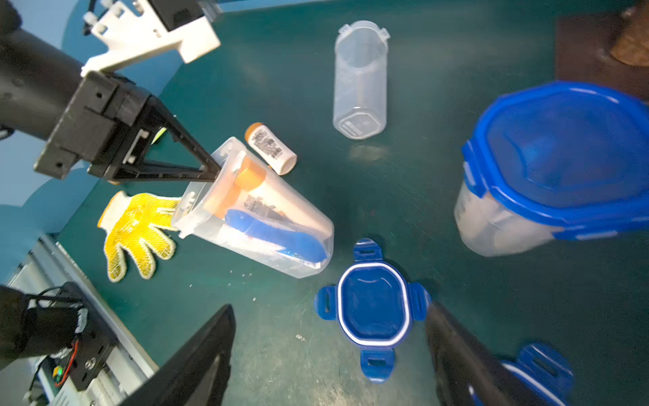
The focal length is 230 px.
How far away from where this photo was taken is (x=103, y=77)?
134 millimetres

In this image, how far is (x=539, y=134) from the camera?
140mm

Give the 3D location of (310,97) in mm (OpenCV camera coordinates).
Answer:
(-27, -163, 430)

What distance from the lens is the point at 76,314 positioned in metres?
0.379

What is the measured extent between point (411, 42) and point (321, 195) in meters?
0.300

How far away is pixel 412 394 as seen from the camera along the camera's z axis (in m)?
0.218

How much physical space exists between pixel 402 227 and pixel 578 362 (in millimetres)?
175

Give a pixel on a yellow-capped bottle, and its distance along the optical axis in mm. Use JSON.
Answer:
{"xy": [251, 177], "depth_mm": 194}

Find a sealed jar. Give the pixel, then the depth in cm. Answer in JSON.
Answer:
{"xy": [547, 168], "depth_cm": 13.1}

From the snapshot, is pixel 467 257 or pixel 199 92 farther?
pixel 199 92

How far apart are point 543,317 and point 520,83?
268 mm

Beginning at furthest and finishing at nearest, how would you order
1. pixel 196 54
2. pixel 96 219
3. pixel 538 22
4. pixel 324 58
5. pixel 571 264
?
pixel 96 219 → pixel 324 58 → pixel 538 22 → pixel 571 264 → pixel 196 54

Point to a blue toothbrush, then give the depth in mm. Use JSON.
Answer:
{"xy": [281, 233], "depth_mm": 217}

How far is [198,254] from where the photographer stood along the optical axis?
1.211ft

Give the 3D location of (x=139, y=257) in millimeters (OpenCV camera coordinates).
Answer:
(-329, 112, 402)

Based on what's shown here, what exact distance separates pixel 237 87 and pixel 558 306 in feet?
2.014

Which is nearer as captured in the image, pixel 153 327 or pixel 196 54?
pixel 196 54

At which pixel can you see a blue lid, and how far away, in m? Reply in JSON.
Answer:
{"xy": [374, 316], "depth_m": 0.250}

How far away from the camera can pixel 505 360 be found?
20.6 centimetres

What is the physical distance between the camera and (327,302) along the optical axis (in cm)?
26.9

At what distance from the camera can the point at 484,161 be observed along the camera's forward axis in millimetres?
143
